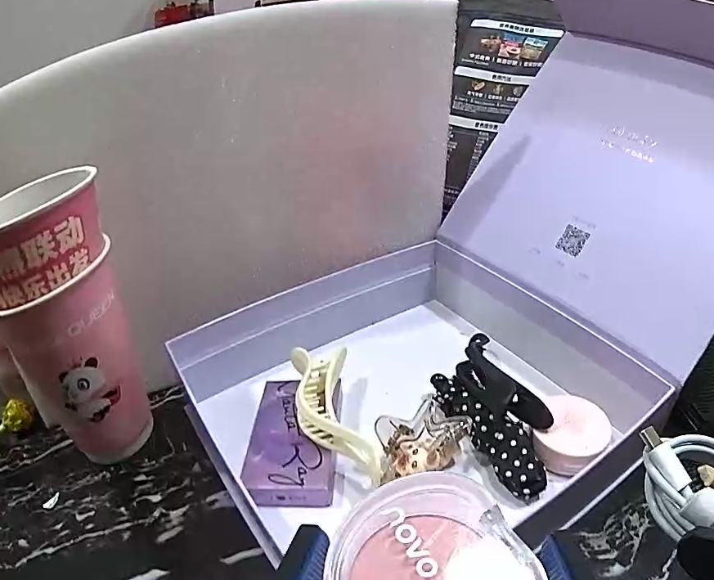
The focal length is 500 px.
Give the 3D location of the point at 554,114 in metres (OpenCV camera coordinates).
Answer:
(0.144, -0.142, 0.352)

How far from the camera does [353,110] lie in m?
0.322

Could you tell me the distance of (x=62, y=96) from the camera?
250mm

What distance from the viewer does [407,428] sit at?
0.267 metres

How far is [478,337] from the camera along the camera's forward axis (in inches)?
13.30

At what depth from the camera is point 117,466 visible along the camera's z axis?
295mm

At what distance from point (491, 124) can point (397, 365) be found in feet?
0.737

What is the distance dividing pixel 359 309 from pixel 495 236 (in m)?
0.114

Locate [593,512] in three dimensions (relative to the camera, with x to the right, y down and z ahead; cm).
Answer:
(13.0, 12.0, 23.5)

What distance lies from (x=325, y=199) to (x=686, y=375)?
0.255 metres

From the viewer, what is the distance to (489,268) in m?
0.355

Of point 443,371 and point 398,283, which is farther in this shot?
point 398,283

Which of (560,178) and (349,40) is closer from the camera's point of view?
(349,40)

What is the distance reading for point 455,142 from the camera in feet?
1.417

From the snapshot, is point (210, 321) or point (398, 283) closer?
point (210, 321)

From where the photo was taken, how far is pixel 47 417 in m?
0.329
